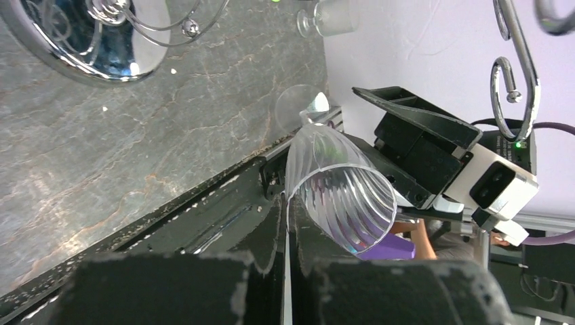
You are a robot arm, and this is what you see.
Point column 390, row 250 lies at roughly 809 mm from the camera.
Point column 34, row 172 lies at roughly 246 mm from the camera.
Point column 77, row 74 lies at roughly 269 mm from the camera.
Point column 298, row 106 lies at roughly 627 mm from the camera.
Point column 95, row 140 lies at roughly 287 mm from the camera.
